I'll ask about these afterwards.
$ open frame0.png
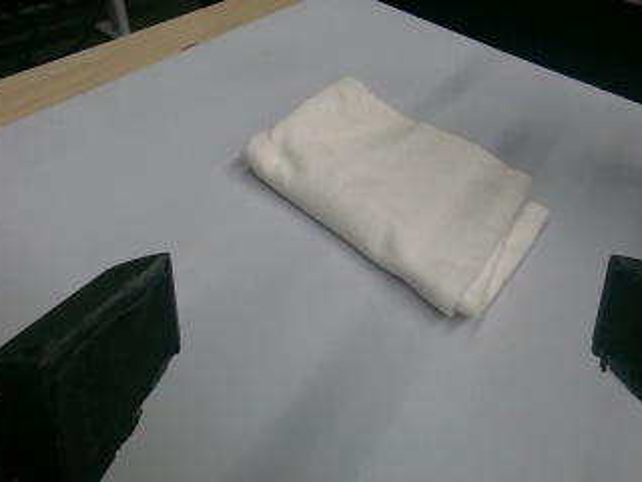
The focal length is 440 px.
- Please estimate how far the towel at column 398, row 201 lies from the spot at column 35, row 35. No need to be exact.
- about 201 cm
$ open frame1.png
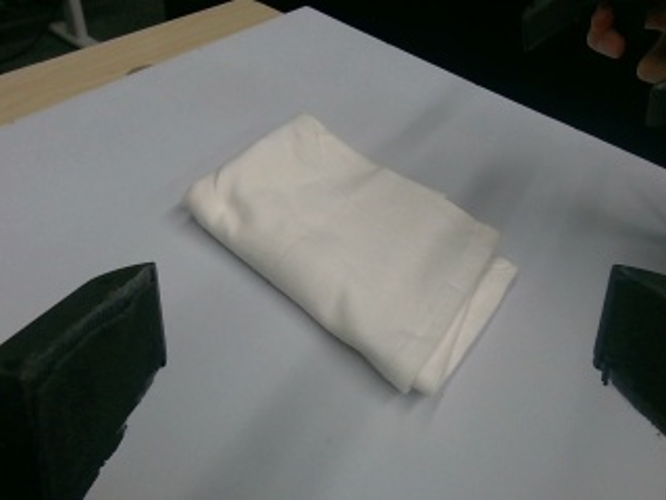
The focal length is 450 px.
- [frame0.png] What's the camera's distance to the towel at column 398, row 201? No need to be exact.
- about 30 cm
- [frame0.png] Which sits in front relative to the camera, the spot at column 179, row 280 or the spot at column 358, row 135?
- the spot at column 179, row 280
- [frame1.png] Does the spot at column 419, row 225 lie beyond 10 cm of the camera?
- yes
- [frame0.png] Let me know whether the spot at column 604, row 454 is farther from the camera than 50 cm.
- no
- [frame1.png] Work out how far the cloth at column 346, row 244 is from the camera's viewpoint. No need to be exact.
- about 30 cm
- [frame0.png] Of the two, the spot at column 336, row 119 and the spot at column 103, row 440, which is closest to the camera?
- the spot at column 103, row 440
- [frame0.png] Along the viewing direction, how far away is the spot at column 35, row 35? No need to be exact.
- about 175 cm
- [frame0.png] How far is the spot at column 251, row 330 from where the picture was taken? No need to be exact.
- about 25 cm
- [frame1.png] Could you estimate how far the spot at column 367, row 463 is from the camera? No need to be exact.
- about 23 cm
